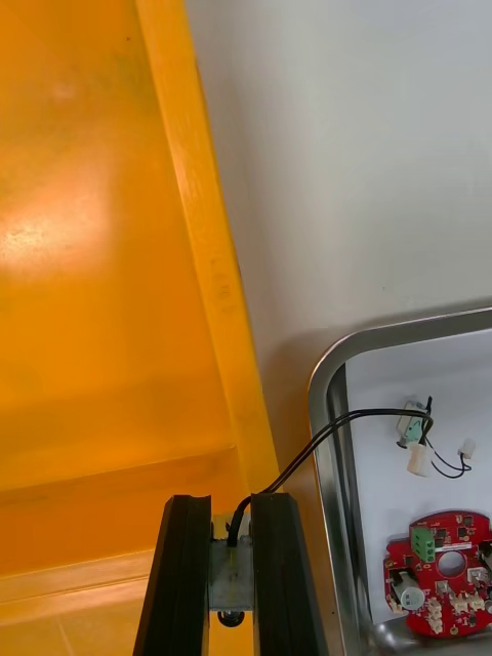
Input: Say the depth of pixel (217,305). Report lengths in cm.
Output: 16.2
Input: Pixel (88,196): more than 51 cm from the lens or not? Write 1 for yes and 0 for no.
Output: 0
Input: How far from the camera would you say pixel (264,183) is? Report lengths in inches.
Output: 8.5
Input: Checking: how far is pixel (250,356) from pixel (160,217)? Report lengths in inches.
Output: 3.9
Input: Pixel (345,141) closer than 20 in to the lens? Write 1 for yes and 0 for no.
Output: 1
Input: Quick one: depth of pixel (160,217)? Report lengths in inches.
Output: 8.6
